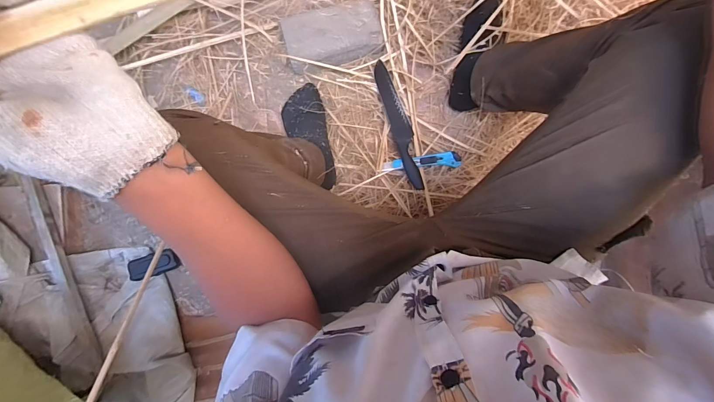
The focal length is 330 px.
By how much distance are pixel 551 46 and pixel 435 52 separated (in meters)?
0.299

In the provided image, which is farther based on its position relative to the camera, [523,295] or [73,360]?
[73,360]

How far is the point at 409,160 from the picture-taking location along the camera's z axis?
2.308ft

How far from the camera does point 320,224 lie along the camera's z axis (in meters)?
0.397

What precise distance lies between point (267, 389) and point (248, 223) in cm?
14.1

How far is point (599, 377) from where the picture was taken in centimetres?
19.3

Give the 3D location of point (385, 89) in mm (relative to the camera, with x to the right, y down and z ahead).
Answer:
(61, -239, 717)

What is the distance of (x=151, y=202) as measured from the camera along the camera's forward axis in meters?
0.244

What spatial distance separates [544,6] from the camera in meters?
0.664

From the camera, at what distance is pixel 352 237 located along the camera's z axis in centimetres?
41.3

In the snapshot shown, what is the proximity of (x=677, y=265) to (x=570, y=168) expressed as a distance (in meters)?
0.139

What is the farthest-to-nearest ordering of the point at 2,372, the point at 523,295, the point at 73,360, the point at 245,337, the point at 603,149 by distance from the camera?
1. the point at 73,360
2. the point at 2,372
3. the point at 603,149
4. the point at 245,337
5. the point at 523,295

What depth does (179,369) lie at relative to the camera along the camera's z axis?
74.1 cm

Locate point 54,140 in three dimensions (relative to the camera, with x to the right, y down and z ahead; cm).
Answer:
(-17.9, -3.6, 19.7)

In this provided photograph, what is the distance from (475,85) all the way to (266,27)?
47.7 cm

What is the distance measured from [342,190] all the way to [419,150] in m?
0.190

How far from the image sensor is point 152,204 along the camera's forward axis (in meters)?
0.245

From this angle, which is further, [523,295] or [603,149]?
[603,149]

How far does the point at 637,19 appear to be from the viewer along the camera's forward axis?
0.373m

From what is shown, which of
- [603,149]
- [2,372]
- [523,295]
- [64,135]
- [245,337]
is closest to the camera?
[64,135]

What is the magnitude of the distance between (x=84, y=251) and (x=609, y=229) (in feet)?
3.324

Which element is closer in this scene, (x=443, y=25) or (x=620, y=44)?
(x=620, y=44)

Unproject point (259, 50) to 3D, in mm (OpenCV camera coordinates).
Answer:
(-225, -344, 764)
